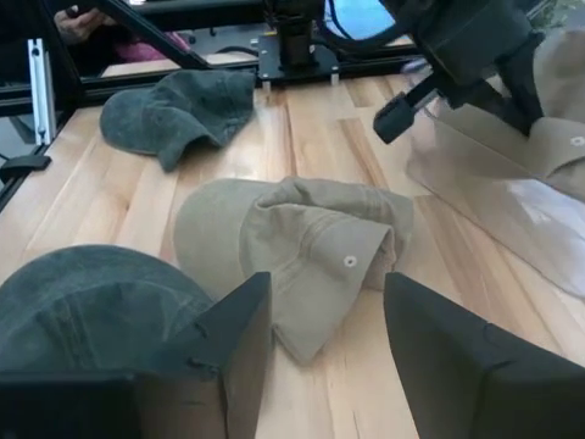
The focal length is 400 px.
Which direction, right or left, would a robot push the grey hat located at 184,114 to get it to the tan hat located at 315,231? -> Right.
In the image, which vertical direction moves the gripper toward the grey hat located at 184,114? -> Up.
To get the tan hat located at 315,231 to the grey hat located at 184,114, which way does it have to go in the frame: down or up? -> Up.
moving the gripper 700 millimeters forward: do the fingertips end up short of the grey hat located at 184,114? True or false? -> False.
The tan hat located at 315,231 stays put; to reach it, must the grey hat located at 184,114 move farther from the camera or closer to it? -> Closer.
